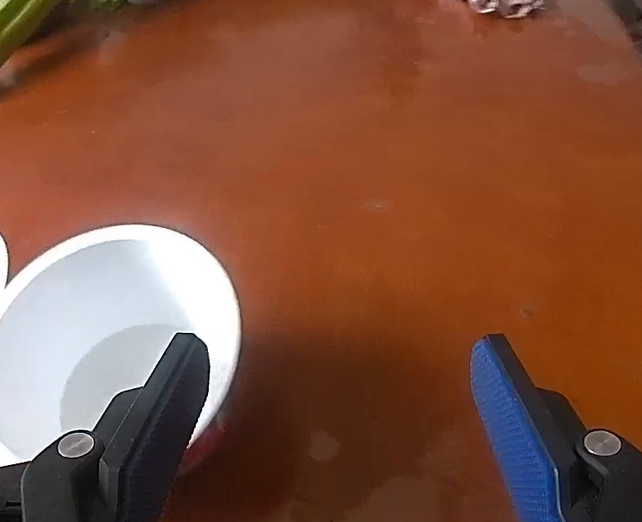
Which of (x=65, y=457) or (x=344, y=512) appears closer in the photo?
(x=65, y=457)

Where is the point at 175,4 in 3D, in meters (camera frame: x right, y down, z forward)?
(-0.169, -0.285, 0.506)

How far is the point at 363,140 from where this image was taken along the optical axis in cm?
29.8

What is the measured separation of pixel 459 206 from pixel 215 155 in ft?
0.500

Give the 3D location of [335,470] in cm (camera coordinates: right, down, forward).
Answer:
(0.5, 7.7, 17.7)

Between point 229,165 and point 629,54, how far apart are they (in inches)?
12.74

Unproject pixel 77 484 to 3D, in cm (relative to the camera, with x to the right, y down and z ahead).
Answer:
(-3.9, 3.7, 7.0)

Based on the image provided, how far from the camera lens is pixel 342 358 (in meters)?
0.208

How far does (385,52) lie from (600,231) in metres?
0.221

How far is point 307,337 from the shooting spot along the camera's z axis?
21.6 centimetres

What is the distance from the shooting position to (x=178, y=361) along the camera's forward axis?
0.351 feet

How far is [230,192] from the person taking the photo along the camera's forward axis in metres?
0.283

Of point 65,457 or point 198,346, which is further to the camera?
point 198,346

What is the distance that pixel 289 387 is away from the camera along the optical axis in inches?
7.94

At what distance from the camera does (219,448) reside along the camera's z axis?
18.7 cm

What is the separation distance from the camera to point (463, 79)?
330 millimetres

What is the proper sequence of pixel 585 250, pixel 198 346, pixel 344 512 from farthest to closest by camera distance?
pixel 585 250
pixel 344 512
pixel 198 346

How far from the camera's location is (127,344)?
21.3cm

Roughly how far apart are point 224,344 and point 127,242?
66mm

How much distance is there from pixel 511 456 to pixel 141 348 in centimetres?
16.8

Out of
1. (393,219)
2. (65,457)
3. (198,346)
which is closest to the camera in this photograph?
(65,457)

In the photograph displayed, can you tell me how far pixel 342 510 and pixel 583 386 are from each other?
0.105 meters

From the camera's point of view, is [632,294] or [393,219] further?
[393,219]
